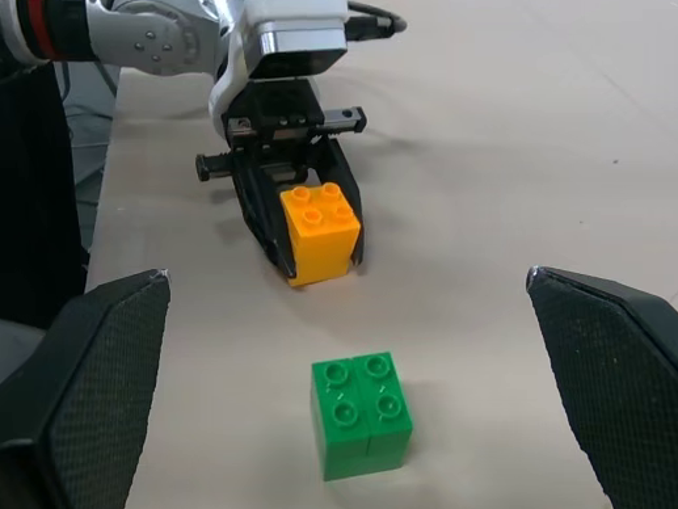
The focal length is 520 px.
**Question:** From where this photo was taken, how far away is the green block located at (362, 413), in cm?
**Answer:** 18.5

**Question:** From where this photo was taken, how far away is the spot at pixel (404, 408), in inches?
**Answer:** 7.3

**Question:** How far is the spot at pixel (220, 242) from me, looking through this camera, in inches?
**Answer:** 11.0

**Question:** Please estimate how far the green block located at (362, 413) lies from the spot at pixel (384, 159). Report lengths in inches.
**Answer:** 7.5

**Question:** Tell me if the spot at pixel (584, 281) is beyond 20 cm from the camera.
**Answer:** No

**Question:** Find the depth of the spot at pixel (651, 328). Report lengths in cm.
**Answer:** 7.5

